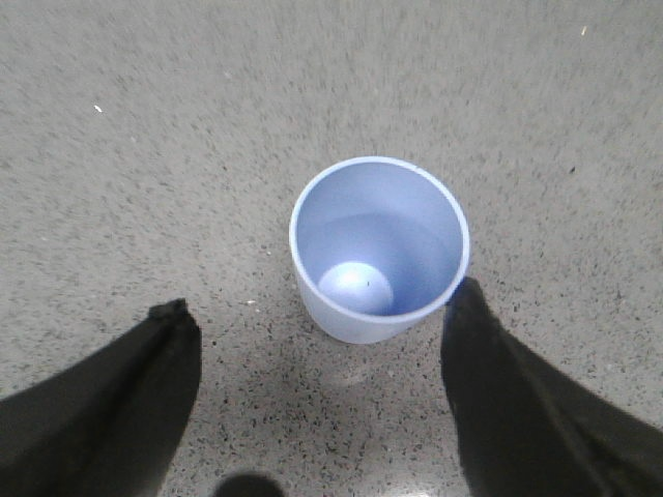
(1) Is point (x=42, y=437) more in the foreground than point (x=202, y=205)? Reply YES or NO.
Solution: YES
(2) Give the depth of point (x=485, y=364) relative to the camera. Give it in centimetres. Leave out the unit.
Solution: 9.7
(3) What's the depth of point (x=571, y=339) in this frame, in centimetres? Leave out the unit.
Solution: 31.1
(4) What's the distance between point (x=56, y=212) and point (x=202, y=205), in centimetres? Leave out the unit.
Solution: 9.1
